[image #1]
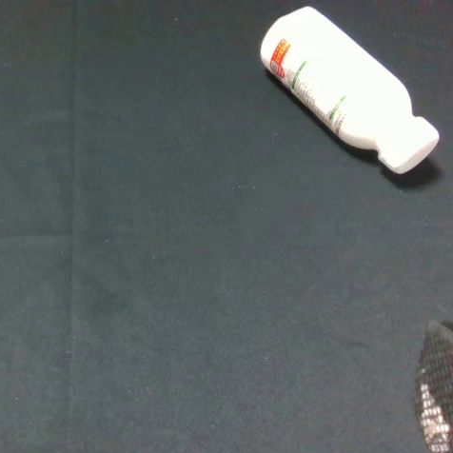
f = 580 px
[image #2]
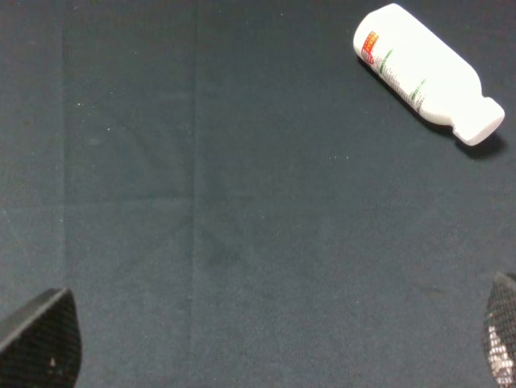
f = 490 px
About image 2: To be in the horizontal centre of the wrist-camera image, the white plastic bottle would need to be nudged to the left.
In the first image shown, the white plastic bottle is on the right.
